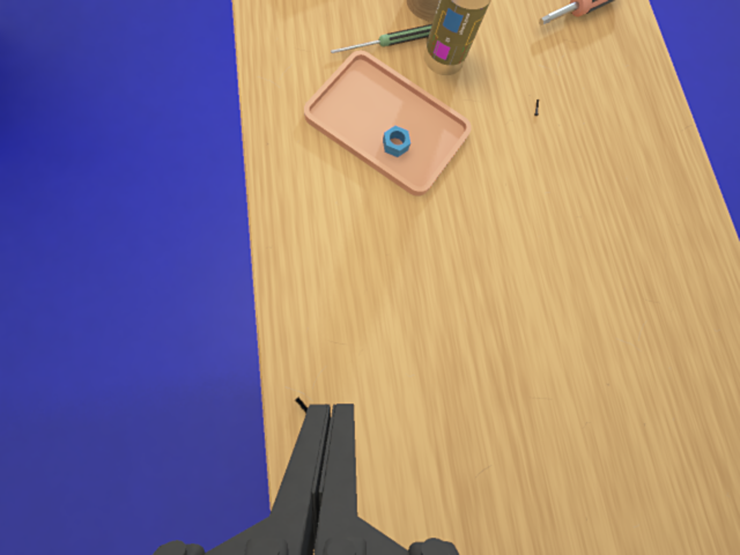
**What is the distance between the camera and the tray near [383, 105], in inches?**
About 17.3 in.

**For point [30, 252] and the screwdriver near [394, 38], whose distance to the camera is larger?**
Point [30, 252].

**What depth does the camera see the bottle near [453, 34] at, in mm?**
About 409 mm.

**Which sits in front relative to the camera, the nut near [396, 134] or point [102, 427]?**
The nut near [396, 134].

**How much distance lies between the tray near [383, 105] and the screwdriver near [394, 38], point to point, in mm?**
About 83 mm.

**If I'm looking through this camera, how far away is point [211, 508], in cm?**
About 109.9 cm.

